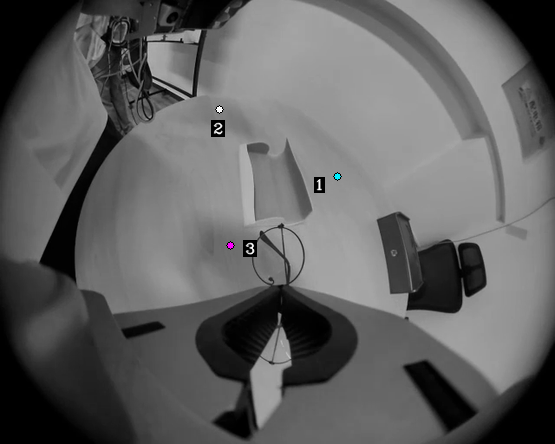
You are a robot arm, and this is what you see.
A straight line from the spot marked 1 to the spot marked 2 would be 37.1 centimetres long.
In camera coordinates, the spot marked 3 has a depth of 17.1 centimetres.
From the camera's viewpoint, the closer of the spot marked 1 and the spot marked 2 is the spot marked 2.
